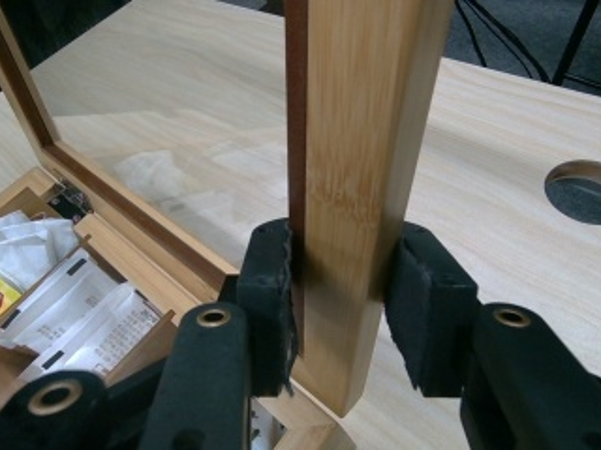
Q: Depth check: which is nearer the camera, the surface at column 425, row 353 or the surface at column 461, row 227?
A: The surface at column 425, row 353.
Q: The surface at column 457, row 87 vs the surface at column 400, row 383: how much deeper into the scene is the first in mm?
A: 111 millimetres.
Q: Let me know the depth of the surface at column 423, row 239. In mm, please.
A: 87 millimetres.
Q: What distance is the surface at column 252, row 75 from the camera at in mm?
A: 379 millimetres.
